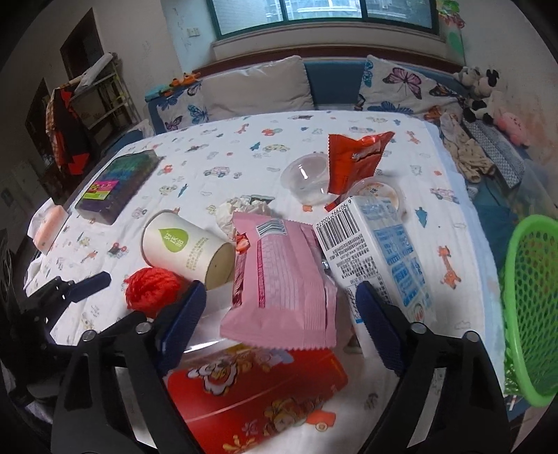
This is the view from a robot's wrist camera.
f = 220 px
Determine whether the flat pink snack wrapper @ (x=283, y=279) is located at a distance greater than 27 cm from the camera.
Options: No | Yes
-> No
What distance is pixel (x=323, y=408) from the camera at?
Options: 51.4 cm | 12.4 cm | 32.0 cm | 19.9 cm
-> 12.4 cm
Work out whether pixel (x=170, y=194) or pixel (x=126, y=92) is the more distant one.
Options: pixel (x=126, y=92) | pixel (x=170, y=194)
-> pixel (x=126, y=92)
